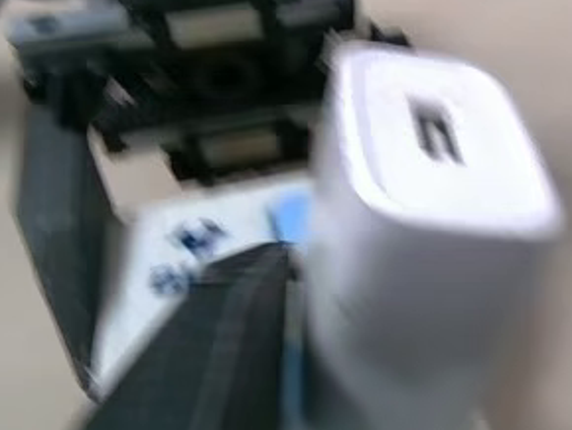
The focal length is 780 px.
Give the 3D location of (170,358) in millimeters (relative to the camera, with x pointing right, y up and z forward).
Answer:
(-10, -13, 74)

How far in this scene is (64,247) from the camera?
14.0cm

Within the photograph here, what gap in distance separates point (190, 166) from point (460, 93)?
0.105 metres

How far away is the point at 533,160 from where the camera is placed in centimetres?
8.4

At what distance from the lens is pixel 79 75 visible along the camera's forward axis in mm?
165

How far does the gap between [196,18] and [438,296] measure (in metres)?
0.102

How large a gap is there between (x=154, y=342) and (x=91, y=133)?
0.336 feet

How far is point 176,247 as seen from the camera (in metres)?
0.146

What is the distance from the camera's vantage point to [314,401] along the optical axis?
3.63 inches

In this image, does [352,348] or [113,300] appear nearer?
[352,348]

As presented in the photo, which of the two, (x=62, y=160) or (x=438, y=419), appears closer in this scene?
(x=438, y=419)

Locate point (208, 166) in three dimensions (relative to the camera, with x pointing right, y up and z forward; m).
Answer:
(-0.018, 0.012, 0.189)

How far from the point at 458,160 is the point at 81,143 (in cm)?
9.7

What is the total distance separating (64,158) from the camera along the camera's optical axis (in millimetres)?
155

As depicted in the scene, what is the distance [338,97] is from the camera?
92 millimetres

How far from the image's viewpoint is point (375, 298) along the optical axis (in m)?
0.078

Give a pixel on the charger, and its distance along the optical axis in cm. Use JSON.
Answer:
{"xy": [423, 200], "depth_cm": 7.5}
